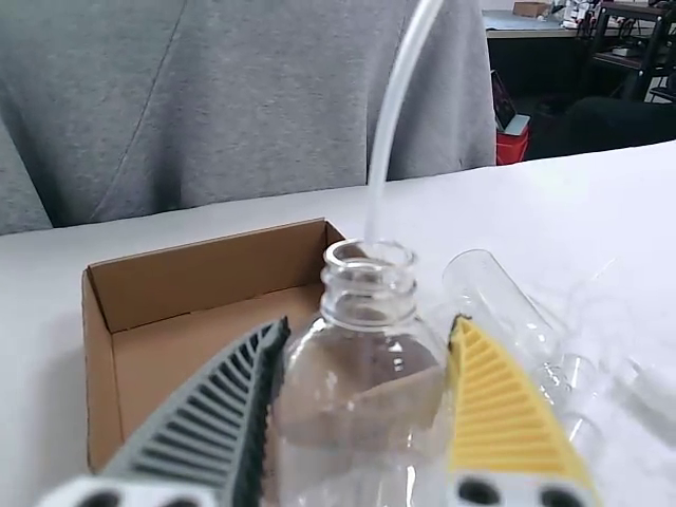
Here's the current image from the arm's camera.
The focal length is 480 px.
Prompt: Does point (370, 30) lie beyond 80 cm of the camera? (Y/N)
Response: N.

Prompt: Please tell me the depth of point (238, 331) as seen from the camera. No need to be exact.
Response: About 38 cm from the camera.

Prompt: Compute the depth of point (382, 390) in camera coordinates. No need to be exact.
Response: The depth is 11 cm.

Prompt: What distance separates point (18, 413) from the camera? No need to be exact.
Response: The camera is 31 cm from point (18, 413).

